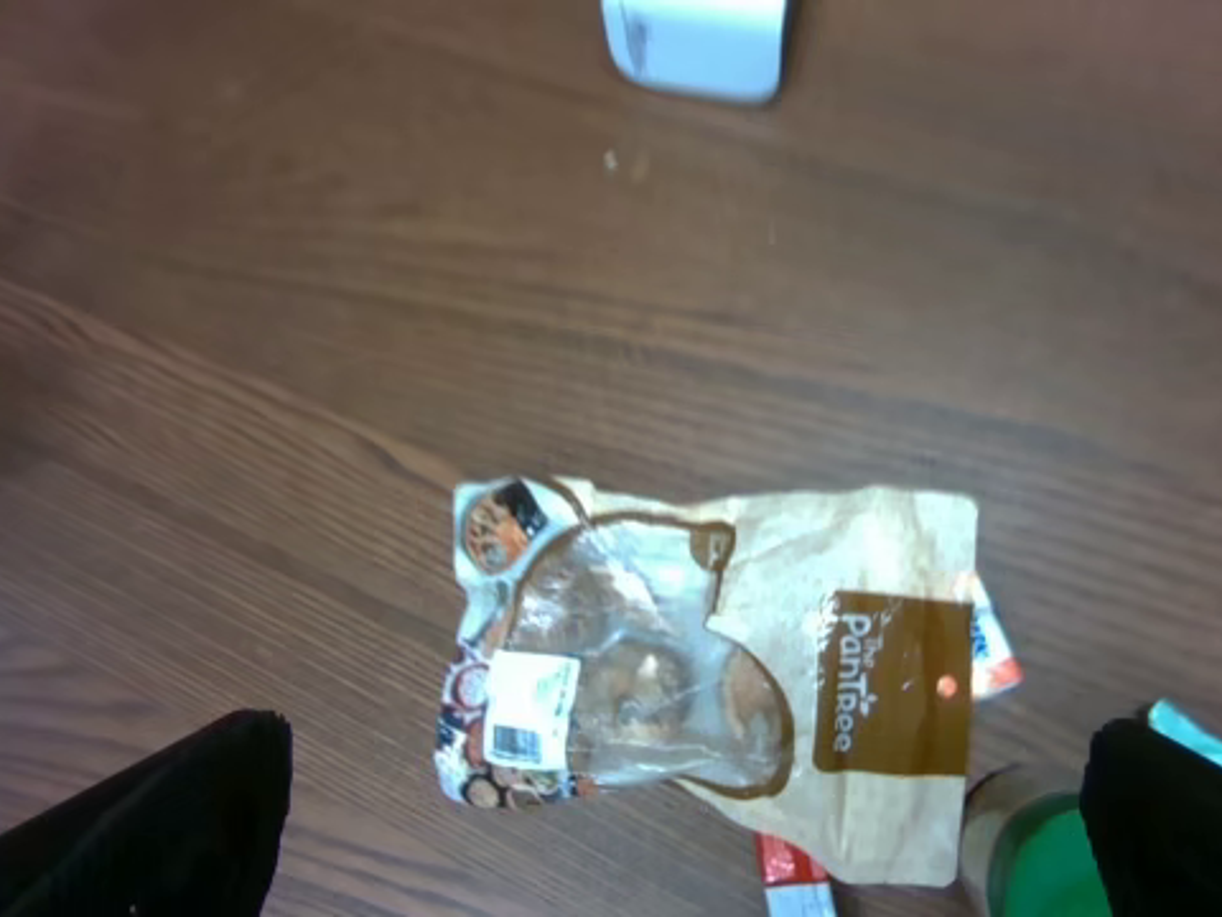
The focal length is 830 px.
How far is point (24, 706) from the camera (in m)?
0.405
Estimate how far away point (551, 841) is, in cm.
36.0
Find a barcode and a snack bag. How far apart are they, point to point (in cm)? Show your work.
Barcode: pixel (515, 742), depth ≈ 34.6 cm
Snack bag: pixel (714, 645), depth ≈ 34.7 cm
Offset in the image plane ≈ 9.3 cm
Depth offset = 34.7 - 34.6 = 0.1 cm
Distance = √(offset in the image plane² + depth offset²) = √(9.3² + 0.1²) = 9.3 cm
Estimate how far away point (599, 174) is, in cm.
42.8
